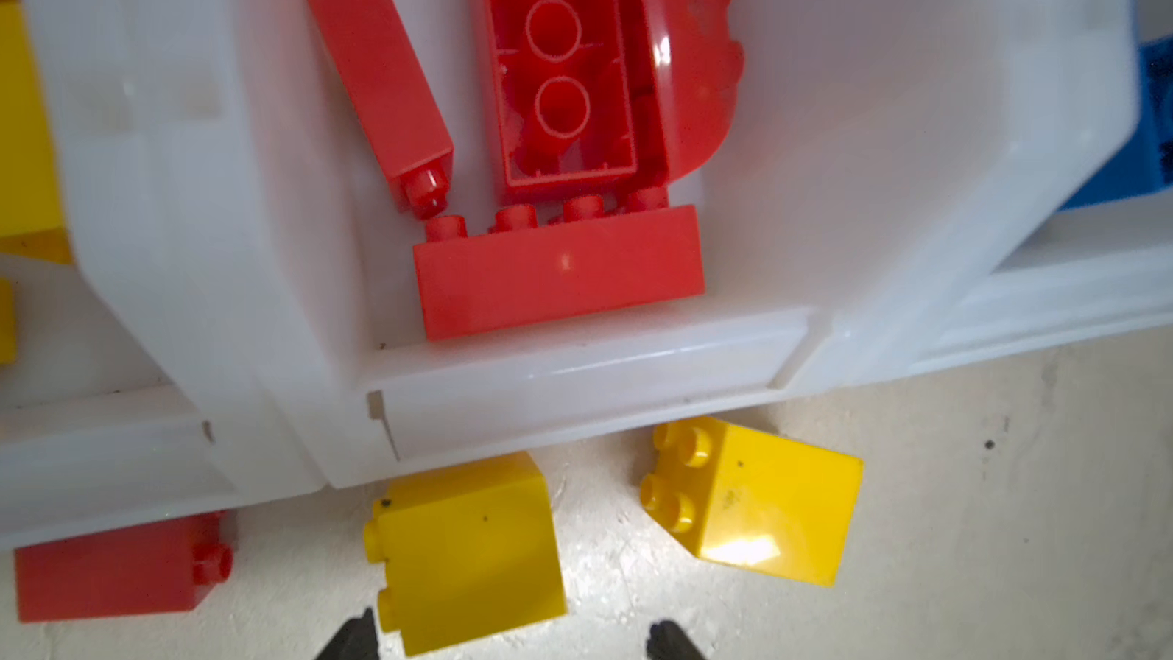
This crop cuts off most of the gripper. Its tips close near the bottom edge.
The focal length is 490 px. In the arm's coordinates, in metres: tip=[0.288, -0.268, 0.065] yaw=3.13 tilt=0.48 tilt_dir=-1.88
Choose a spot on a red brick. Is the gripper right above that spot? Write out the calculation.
Red brick: pixel (116, 577)
Going straight down, the gripper lands at: (511, 614)
Error right in the image ≈ -0.089 m
Error up in the image ≈ 0.006 m
Image right, in the arm's axes = (cos(yaw), sin(yaw)) = (cos(3.13), sin(3.13)) = (-1.000, 0.012)
Image up, in the arm's axes = (-sin(yaw), cos(yaw)) = (-0.012, -1.000)
Move = error right × image right + error up × image up = -0.089 × (-1.000, 0.012) + 0.006 × (-0.012, -1.000) = (0.089, -0.007) m
Target = tip + move = (0.288, -0.268) + (0.089, -0.007) = (0.377, -0.275) m
Length of the move = √(0.089² + (-0.007)²) = 0.089 m
Lined up (within 0.02 m)? 0.089 ≥ 0.02, so no
